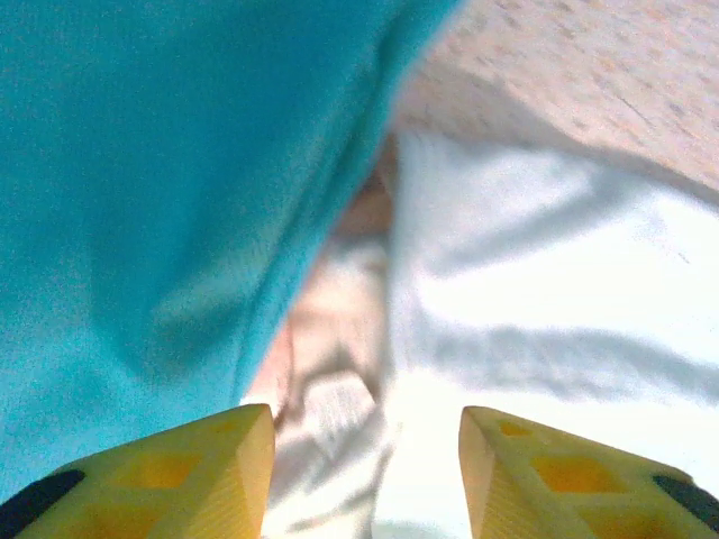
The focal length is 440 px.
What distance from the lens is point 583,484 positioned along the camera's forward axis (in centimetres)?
7.0

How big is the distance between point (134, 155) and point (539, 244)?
0.15m

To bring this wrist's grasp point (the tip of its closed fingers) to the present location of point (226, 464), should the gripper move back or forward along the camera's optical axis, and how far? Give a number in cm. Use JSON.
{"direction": "back", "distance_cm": 2.7}

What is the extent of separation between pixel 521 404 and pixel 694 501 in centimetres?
13.7

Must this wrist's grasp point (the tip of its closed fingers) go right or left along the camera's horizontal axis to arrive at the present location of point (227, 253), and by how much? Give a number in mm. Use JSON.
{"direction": "left", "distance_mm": 47}

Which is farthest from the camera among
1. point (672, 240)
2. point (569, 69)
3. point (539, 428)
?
point (672, 240)

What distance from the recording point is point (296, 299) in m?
0.16

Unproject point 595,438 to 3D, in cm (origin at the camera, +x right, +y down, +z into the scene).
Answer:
(11.0, 7.9, 20.1)

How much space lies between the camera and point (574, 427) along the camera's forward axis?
0.646ft

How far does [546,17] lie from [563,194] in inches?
2.44

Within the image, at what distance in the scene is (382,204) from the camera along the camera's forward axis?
0.16m

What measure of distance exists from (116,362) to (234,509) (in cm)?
11.1

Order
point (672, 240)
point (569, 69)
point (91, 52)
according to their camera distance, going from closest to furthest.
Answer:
1. point (91, 52)
2. point (569, 69)
3. point (672, 240)

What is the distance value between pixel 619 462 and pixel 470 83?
0.12 m

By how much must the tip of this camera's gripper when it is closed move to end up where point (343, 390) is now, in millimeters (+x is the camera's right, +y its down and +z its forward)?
(-8, 14, 80)

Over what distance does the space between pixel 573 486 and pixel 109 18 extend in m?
0.17

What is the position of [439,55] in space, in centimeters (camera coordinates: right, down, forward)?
(2.7, -7.1, 14.5)

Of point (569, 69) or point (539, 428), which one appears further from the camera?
point (569, 69)

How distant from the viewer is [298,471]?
0.591ft

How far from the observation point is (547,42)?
150 mm

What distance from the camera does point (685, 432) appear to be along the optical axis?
0.684 ft

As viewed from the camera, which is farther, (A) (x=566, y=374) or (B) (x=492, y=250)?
(A) (x=566, y=374)

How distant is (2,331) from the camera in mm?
146

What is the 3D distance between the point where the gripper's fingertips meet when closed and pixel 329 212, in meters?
0.08

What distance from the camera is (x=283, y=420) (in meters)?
0.17

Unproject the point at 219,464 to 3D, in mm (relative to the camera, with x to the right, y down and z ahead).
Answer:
(-21, 30, 66)

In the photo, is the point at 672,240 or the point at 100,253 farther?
the point at 672,240
